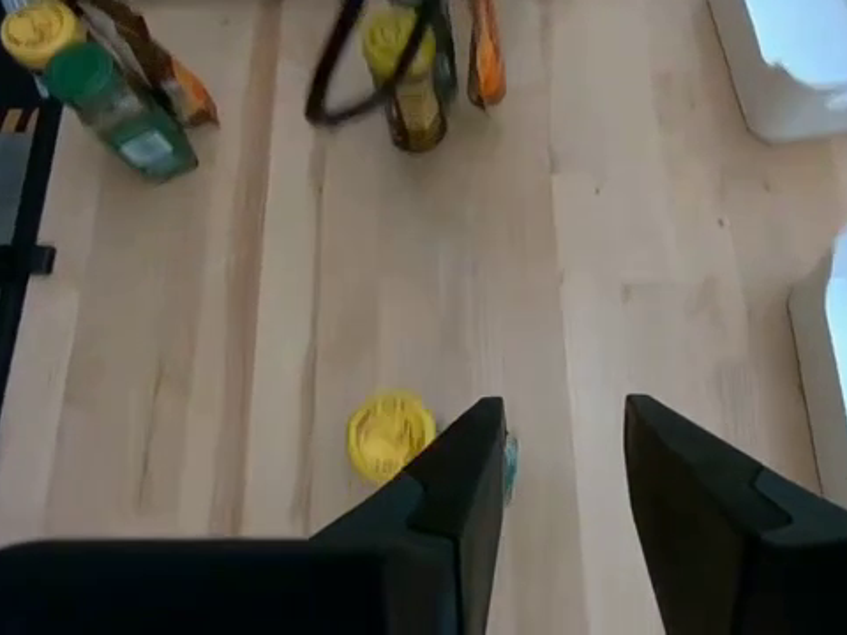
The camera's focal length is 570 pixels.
- Please tell me the depth of the green-lidded jar seen at (x=124, y=115) as seen from the camera. Answer in millimetres.
- Approximately 397 mm
- How far is the yellow-lidded jar seen at (x=390, y=424) beyond where the jaws currently end, along the gripper axis in millimetres?
- Approximately 174 mm
- Which way is the yellow-lidded jar seen at (x=390, y=424), left or right of the gripper jaws?
- Left
- Operator question: how far should I jog the arm left/right and up/down to center on the green-lidded jar seen at (x=124, y=115) in millimetres?
- 280 mm to the left; 51 mm up
- on the wrist cam picture how far up or down is the yellow-lidded jar seen at (x=390, y=424) from where the fingers aim
Answer in millimetres.
- 105 mm down
